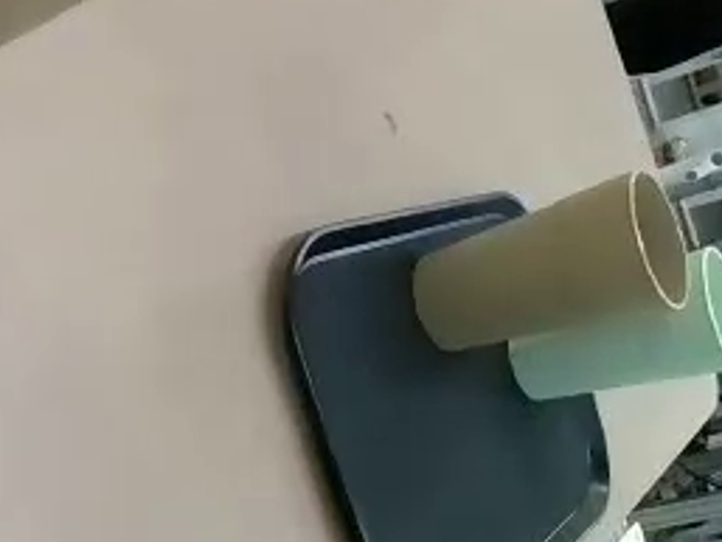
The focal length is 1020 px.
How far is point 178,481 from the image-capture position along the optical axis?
1.466 feet

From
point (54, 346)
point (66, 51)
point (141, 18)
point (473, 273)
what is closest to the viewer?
point (54, 346)

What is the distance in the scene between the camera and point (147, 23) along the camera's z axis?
1.666 feet

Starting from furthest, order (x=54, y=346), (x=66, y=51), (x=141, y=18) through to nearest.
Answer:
(x=141, y=18) → (x=66, y=51) → (x=54, y=346)

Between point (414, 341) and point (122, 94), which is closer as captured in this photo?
point (122, 94)

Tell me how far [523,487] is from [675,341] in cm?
14.8

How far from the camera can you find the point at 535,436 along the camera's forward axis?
0.723 meters

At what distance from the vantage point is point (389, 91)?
691mm

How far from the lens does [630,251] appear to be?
0.543m

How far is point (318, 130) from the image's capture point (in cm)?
60.8

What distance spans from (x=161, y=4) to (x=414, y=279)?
0.238 metres

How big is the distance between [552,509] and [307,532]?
0.269 metres

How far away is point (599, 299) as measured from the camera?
0.571 meters

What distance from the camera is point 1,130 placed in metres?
0.417

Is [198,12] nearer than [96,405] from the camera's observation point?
No

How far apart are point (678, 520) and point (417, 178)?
2.203 meters

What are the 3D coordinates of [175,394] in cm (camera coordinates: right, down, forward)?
(-8.6, 5.5, 45.9)

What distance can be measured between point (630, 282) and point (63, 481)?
0.323 metres

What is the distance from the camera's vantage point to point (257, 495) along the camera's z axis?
0.483 meters

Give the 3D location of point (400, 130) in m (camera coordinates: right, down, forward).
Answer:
(0.026, -0.096, 0.690)

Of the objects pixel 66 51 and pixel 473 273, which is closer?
pixel 66 51

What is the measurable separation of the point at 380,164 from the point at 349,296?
0.365 feet

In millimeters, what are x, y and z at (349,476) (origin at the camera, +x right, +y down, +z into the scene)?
(-7, 109, 538)
